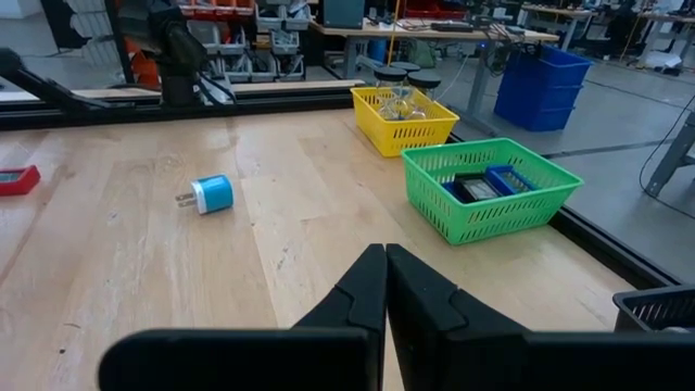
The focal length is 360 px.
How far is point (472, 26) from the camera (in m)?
2.381
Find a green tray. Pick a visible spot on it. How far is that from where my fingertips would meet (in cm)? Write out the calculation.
Where the fingertips would meet: at (383, 259), depth ≈ 10.9 cm
Green tray: at (474, 222), depth ≈ 31.6 cm
Ahead = object depth - fingertip depth = 31.6 - 10.9 = 20.7 cm
Right of the fingertips ≈ 10.1 cm
Down from the fingertips ≈ 0.2 cm
Straight-line distance = √(ahead² + right² + down²) = √(20.7² + 10.1² + 0.2²) = 23.0 cm
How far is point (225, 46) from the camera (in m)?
1.851
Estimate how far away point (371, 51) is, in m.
3.741
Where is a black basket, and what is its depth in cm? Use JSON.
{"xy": [657, 308], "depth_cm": 22.9}
